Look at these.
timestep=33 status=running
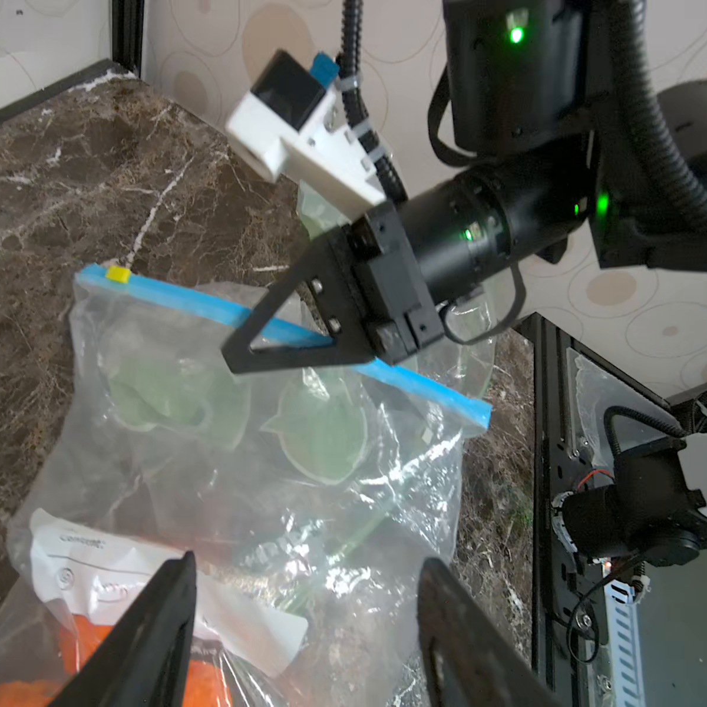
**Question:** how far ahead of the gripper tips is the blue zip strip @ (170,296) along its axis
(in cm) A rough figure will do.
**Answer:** 16 centimeters

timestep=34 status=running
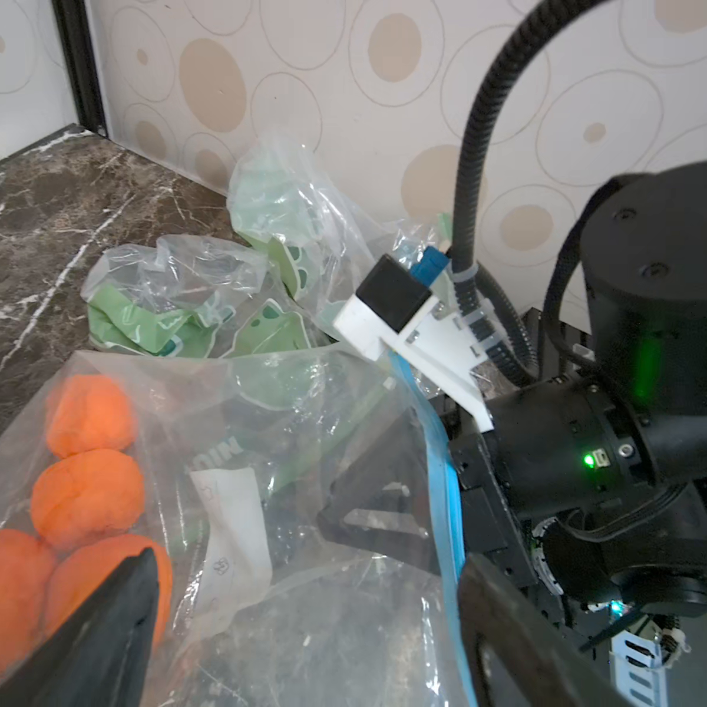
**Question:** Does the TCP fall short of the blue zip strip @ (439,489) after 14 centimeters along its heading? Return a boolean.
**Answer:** False

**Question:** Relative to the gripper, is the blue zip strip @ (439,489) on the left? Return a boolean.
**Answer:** False

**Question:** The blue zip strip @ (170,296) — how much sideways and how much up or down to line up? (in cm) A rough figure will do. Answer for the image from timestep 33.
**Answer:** Left 8 centimeters, up 1 centimeter

